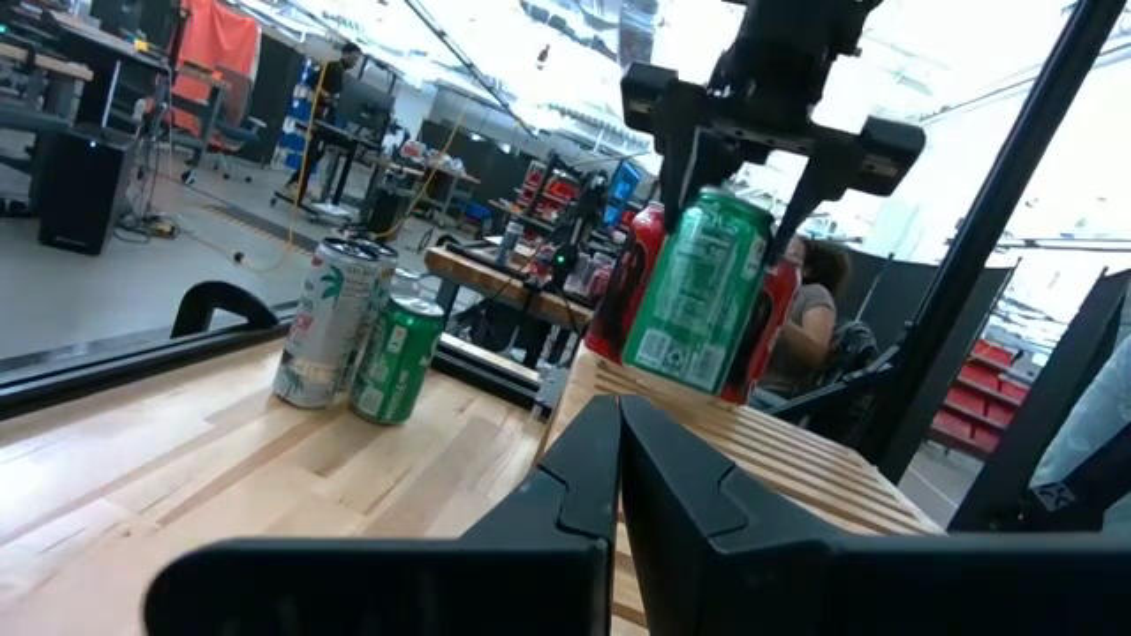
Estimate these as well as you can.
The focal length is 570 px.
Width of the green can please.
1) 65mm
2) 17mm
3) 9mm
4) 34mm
1)
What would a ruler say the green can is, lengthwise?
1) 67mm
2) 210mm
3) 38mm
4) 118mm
4)
